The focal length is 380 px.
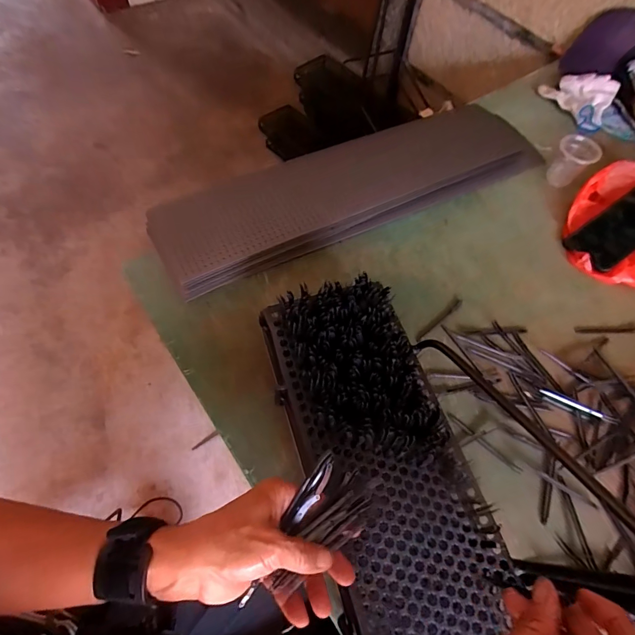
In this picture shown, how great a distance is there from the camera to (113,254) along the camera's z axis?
1183 mm

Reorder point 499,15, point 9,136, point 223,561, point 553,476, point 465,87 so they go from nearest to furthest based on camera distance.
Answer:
point 223,561
point 553,476
point 499,15
point 465,87
point 9,136

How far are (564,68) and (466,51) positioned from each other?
381 millimetres

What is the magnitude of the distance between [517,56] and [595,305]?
0.867m

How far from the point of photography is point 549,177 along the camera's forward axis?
2.258 feet

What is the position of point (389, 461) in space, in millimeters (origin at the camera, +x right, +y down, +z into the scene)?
(66, 132, 352)

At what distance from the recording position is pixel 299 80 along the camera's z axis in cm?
148.3

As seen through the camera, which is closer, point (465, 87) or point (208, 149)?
point (465, 87)

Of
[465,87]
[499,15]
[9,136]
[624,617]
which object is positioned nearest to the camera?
[624,617]

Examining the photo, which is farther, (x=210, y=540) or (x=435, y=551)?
(x=435, y=551)

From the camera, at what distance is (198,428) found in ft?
3.206

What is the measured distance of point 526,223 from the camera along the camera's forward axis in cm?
64.2

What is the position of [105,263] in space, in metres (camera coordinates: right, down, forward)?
(-0.643, -0.164, 1.163)

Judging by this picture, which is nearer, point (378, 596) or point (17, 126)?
point (378, 596)

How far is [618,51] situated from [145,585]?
118.8cm

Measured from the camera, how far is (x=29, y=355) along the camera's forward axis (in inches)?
40.11

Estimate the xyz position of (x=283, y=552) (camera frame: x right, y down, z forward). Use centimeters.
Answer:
(-2.3, 15.8, 25.7)

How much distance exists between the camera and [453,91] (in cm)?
123.2

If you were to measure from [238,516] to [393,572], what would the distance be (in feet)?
0.475

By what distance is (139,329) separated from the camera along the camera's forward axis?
107.7 cm

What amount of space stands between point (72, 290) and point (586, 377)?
1219 mm

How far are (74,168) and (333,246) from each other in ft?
4.102

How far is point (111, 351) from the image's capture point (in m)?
1.048
